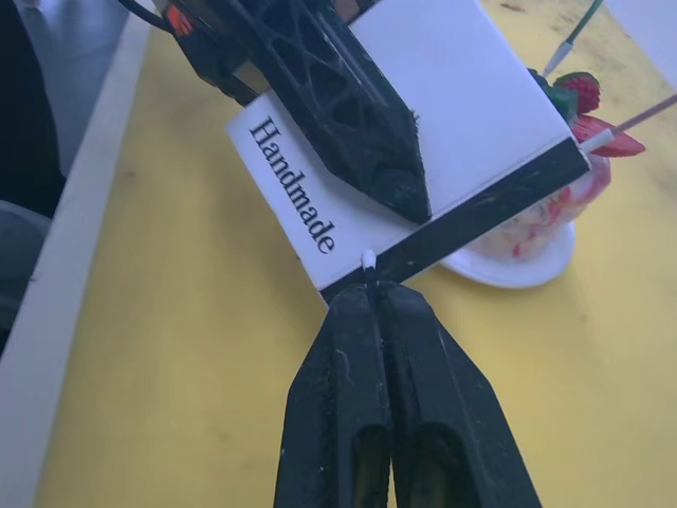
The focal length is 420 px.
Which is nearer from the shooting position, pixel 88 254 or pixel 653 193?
pixel 88 254

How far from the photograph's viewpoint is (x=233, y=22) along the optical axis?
0.107m

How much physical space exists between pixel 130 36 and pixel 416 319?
0.288 meters

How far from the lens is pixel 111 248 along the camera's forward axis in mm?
185

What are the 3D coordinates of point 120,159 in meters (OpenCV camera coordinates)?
(-0.115, -0.051, 0.212)

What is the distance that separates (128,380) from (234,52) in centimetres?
12.5

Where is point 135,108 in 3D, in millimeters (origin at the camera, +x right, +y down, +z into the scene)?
(-117, -85, 233)

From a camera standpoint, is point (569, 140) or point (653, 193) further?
point (653, 193)

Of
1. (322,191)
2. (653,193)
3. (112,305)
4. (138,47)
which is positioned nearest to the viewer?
(322,191)

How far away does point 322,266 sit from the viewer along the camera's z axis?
11.9 centimetres

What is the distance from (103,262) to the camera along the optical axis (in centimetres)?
18.1

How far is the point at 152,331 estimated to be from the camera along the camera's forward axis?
0.555 feet

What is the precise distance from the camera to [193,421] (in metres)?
0.155

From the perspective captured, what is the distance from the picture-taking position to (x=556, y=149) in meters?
0.099

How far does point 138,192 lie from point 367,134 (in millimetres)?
146

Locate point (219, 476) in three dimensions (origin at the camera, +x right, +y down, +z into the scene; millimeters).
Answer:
(-44, 80, 148)

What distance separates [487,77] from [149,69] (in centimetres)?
22.5

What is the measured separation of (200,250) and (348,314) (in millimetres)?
135

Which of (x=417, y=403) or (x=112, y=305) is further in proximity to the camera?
(x=112, y=305)

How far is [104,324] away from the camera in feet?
0.546

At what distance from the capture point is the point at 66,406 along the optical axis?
0.487 feet

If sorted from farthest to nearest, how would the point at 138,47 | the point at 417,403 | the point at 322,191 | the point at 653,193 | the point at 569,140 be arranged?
the point at 653,193
the point at 138,47
the point at 322,191
the point at 569,140
the point at 417,403
